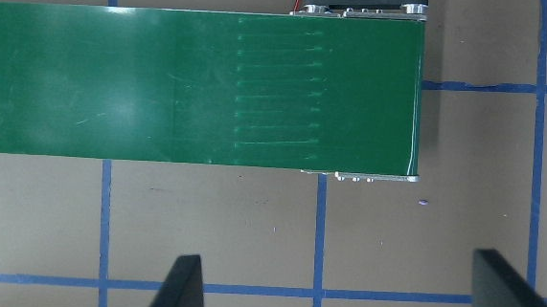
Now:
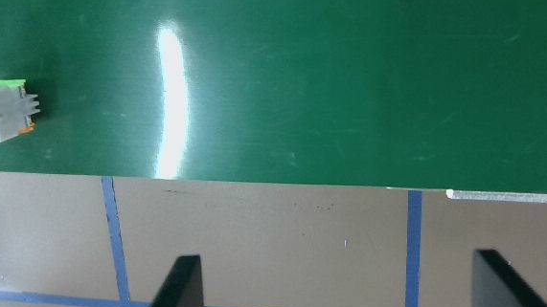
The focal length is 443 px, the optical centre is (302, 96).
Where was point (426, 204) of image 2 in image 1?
[329, 200]
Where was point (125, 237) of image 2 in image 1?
[112, 225]
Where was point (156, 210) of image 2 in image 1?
[140, 204]
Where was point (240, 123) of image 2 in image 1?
[216, 128]
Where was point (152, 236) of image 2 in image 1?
[134, 225]
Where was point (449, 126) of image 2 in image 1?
[337, 134]
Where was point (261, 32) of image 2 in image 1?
[234, 75]
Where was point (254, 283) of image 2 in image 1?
[206, 262]
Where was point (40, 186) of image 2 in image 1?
[52, 184]
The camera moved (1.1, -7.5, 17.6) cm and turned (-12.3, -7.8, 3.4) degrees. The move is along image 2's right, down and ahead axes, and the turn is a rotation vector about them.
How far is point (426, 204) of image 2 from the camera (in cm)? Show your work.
Match in image 1: (329, 200)
Lens distortion: small
Corrected for the turn = (329, 200) rotated by (12.3, 7.8, -3.4) degrees = (392, 100)
Parallax in y = 100 - 204 = -104 px
Pixels from centre = 100 - 96 = 4 px
Depth = (focal length * move down - pixels from centre * move ahead) / parallax = (443 * (-7.5) - 4 * 17.6) / (-104) = (-3322.5 - 70.4) / (-104) = -3392.9 / (-104) = 32.6 cm
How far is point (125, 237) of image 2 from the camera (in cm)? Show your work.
Match in image 1: (112, 225)
Lens distortion: small
Corrected for the turn = (112, 225) rotated by (12.3, 7.8, -3.4) degrees = (190, 131)
Parallax in y = 131 - 237 = -106 px
Pixels from centre = 131 - 96 = 35 px
Depth = (focal length * move down - pixels from centre * move ahead) / parallax = (443 * (-7.5) - 35 * 17.6) / (-106) = (-3322.5 - 616) / (-106) = -3938.5 / (-106) = 37.2 cm
